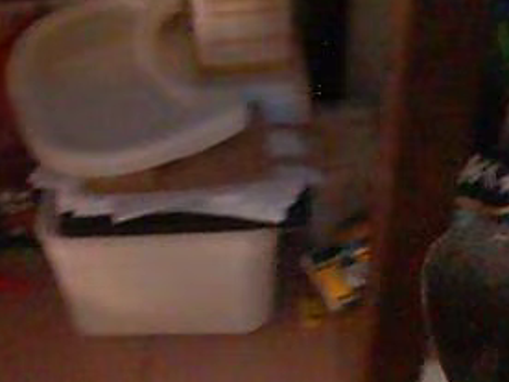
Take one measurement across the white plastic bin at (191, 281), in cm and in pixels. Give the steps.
Physical span ≈ 31.1 cm
Endpoints: (50, 262), (273, 293)
Span in the image = sqrt((273 - 50)^2 + (293 - 262)^2) = 225 px
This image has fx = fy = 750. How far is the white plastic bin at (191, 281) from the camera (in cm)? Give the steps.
Depth = focal length * physical span / span in the image = 750 * 31.1 / 225 = 103.7 cm
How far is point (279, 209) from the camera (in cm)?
94.0
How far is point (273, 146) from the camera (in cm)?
97.9
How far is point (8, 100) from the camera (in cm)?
113.5
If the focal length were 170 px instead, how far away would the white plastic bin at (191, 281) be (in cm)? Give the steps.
Depth = focal length * physical span / span in the image = 170 * 31.1 / 225 = 23.5 cm
